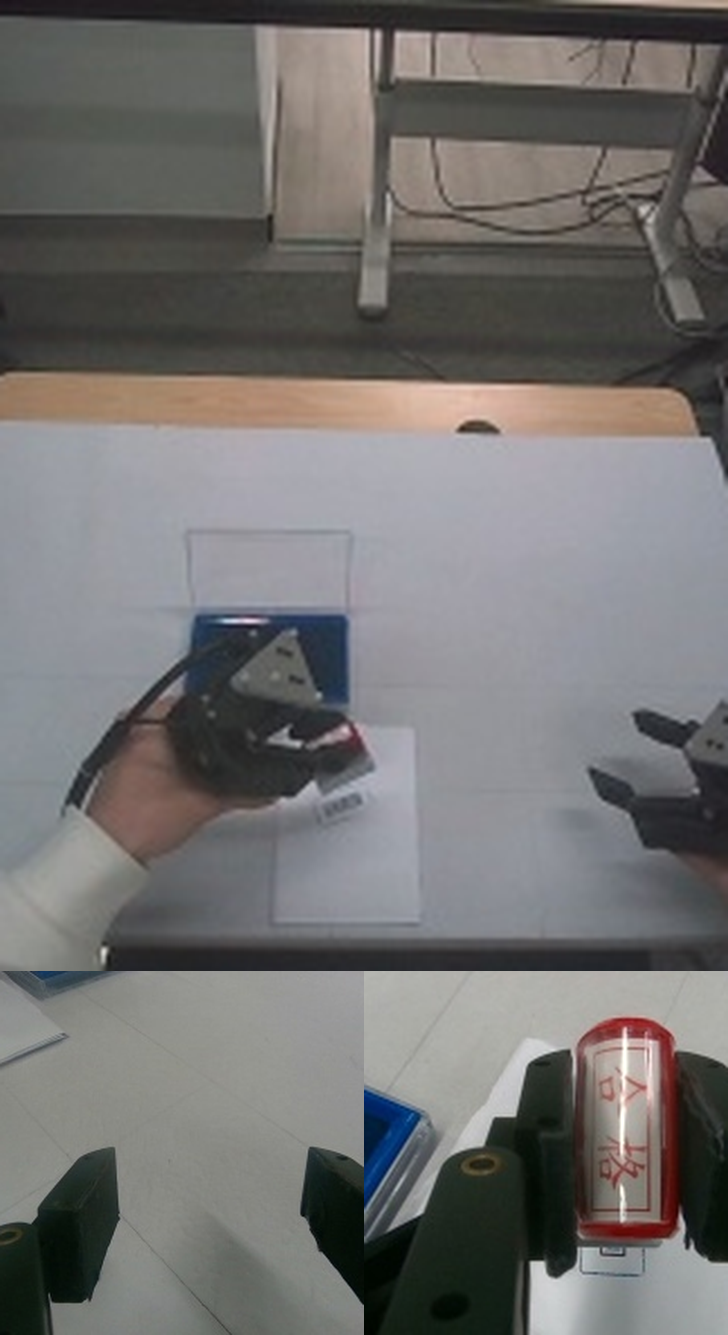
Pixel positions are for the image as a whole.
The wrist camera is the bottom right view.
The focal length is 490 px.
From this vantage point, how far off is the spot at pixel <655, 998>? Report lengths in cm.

22.3 centimetres

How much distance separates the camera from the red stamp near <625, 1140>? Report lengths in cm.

10.0 centimetres

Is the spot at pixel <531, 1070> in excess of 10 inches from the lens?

no

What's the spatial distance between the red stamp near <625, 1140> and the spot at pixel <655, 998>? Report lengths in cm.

14.6 centimetres

